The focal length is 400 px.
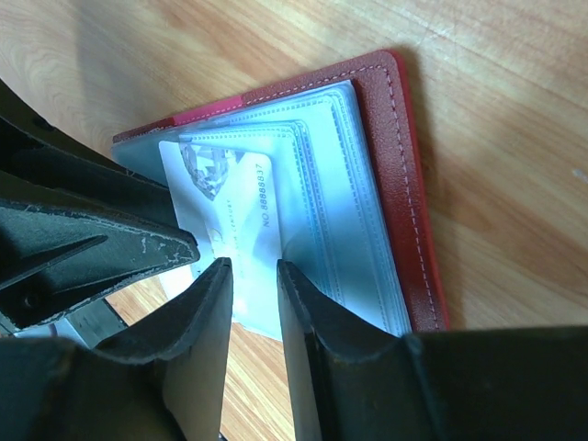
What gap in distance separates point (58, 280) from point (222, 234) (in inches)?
2.82

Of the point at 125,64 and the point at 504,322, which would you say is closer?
the point at 504,322

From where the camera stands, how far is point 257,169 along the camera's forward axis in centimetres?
13.3

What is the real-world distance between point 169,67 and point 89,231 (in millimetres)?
73

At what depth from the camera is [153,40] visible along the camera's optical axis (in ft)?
0.507

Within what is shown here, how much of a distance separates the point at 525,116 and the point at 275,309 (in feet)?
0.364

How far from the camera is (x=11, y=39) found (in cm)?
23.3

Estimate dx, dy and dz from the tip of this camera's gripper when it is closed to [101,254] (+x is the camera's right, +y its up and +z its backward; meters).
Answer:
(-0.057, 0.004, 0.000)

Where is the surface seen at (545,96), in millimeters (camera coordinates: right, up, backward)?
(54, 27, -88)

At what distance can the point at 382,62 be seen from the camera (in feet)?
0.334

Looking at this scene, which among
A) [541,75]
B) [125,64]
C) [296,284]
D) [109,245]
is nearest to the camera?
[541,75]

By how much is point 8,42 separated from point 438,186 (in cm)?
27.7

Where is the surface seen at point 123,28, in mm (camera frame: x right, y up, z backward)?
(-73, 82, -162)

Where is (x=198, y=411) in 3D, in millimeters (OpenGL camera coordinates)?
(-18, -36, -73)

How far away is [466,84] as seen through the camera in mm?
96

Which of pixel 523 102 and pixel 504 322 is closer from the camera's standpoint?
pixel 523 102

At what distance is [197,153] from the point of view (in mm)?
146

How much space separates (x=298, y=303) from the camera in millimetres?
102

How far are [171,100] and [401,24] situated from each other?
0.102 m

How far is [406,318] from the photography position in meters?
0.127

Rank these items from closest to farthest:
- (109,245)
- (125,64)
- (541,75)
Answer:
(541,75)
(109,245)
(125,64)

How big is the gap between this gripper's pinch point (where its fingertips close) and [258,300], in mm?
25

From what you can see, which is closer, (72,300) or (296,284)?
(296,284)

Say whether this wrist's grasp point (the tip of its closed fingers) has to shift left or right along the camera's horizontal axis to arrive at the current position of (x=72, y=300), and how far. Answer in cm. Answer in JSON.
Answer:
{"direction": "left", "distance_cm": 7.4}

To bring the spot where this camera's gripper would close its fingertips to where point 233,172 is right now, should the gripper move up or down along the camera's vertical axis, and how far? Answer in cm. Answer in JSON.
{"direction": "up", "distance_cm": 3.4}

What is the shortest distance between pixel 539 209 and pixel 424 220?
1.03 inches

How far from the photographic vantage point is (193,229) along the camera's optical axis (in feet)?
0.548
